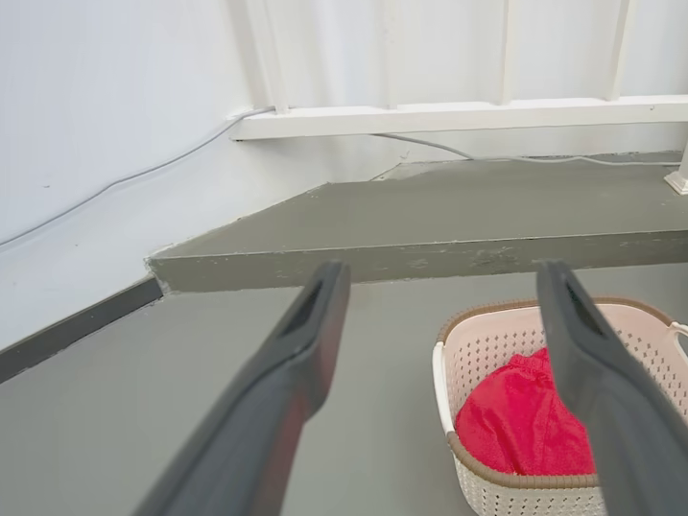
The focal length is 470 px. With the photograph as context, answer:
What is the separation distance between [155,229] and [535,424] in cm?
66.5

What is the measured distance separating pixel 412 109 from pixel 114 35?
443 millimetres

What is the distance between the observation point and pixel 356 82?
0.928m

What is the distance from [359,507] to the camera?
1.764ft

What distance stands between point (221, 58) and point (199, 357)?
471 mm

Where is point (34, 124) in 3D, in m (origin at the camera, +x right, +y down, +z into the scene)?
(-0.400, -0.175, 0.669)

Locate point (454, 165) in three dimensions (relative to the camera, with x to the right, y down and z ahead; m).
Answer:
(0.249, -0.211, 1.034)

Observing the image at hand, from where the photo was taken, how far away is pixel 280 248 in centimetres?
83.9

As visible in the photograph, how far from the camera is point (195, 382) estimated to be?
0.726 m

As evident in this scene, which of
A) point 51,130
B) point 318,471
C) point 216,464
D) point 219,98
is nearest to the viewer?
point 216,464

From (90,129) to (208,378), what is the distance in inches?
15.34

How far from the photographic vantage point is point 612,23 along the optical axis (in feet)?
2.462

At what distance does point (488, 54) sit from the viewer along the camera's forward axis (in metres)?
0.811

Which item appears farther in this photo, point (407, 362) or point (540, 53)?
point (540, 53)

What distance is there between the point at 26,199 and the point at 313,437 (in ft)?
1.657

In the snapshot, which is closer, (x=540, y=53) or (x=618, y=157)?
(x=540, y=53)

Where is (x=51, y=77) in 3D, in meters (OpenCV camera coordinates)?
(-0.374, -0.234, 0.657)

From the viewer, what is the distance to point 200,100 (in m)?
0.785

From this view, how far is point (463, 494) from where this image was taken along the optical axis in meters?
0.525

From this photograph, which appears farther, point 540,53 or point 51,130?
point 540,53

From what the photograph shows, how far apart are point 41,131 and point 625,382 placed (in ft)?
2.541

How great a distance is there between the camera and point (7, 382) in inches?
30.58

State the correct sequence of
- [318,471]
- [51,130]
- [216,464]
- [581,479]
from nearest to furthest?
[216,464]
[581,479]
[318,471]
[51,130]
